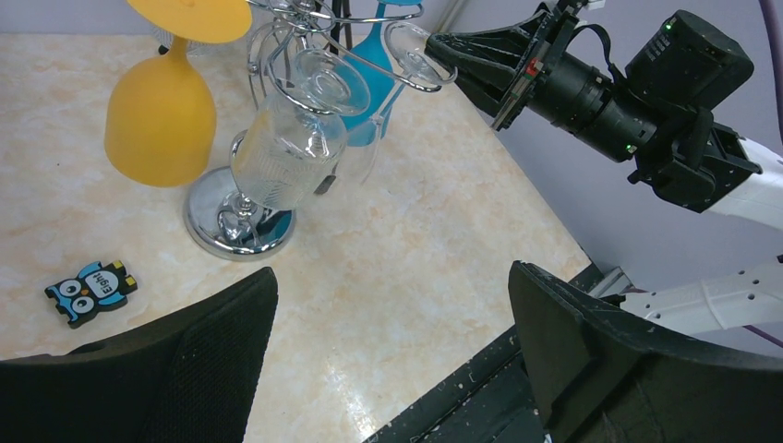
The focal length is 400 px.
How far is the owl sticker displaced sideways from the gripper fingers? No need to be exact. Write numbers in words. Left thirty-three centimetres.
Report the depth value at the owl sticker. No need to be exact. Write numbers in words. Forty-two centimetres.
